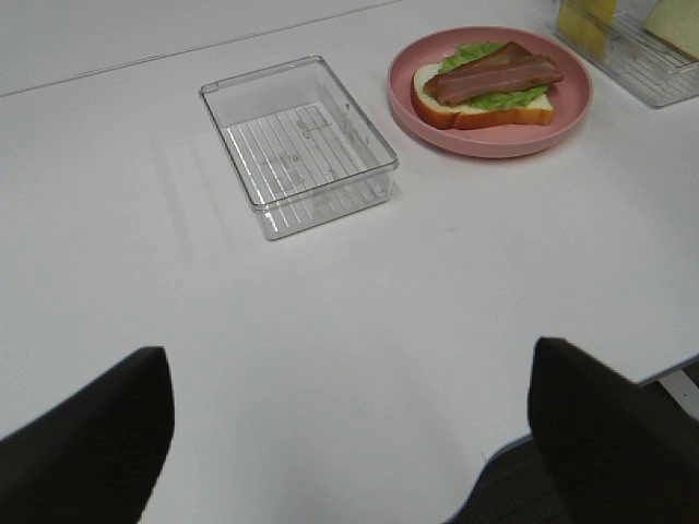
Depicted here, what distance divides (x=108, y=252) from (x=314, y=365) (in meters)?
0.211

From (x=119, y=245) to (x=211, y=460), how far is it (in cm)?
21.4

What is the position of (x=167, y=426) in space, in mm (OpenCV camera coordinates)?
(-39, 41, 117)

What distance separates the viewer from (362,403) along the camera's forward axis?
36.9 cm

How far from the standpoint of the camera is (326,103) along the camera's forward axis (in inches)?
23.06

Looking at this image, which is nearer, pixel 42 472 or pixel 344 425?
pixel 42 472

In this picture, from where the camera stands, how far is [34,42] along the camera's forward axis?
698mm

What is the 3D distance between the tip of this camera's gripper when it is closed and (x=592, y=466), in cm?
5.1

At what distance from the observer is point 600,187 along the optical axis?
1.637 ft

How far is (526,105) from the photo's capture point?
1.781 ft

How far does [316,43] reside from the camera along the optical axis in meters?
0.679

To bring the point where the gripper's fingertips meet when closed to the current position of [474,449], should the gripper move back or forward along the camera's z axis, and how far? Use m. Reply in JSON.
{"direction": "forward", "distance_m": 0.226}

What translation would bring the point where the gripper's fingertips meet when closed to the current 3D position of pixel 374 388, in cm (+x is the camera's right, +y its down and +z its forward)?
(1.9, 7.3, 25.5)

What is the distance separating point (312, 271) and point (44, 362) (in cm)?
20.9

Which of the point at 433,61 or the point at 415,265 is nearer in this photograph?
the point at 415,265

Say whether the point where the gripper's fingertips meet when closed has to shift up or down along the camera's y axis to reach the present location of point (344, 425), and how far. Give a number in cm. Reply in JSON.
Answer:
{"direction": "down", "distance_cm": 9.3}

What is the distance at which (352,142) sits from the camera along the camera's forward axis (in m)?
0.546

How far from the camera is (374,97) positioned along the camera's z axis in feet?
1.976

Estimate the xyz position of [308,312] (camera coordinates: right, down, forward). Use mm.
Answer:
(-30, 58, 418)

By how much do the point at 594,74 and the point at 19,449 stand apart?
66.6 centimetres

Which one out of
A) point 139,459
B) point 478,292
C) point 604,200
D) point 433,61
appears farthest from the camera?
point 433,61

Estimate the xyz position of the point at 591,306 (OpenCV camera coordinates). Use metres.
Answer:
(0.186, 0.052, 0.415)

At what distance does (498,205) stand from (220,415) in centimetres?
29.4

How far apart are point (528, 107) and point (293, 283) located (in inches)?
11.75

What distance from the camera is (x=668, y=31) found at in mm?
634

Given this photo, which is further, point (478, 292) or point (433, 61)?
point (433, 61)

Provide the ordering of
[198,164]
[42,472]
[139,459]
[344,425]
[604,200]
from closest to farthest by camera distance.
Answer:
[42,472] → [139,459] → [344,425] → [604,200] → [198,164]
